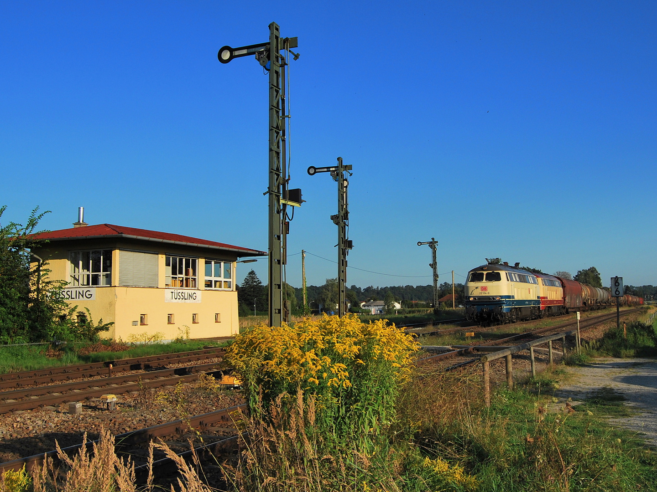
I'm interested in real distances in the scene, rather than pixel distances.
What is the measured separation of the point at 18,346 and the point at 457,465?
16.3 meters

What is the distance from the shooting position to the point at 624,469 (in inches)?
180

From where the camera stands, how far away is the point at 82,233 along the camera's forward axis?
23.0 metres

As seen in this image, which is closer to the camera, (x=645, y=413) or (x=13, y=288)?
(x=645, y=413)

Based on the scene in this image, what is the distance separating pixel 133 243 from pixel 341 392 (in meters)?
19.6

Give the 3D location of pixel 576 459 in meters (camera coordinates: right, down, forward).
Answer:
(2.07, 1.78, 4.31)

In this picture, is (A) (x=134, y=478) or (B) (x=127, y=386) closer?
(A) (x=134, y=478)

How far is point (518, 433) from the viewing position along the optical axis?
5.72m

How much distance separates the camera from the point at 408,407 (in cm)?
547

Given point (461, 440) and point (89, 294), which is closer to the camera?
point (461, 440)

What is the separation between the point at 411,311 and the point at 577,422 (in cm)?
6258

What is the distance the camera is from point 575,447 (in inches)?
177

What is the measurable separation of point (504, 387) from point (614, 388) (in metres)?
2.89

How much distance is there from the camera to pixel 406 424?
525 centimetres

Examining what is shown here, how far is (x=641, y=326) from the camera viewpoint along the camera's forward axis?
21135mm

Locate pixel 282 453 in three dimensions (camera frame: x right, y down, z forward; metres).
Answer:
(-0.30, 1.37, 3.42)

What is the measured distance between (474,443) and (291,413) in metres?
2.40

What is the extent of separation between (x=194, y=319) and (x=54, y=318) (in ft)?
19.9

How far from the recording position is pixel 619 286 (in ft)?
69.4

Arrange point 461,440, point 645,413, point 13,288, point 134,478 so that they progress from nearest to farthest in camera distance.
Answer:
1. point 134,478
2. point 461,440
3. point 645,413
4. point 13,288

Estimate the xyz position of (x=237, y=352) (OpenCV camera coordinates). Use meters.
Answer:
(-0.69, 0.81, 3.93)

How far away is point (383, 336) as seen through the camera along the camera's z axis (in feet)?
14.2

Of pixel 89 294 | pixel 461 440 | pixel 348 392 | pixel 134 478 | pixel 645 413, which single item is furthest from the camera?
pixel 89 294
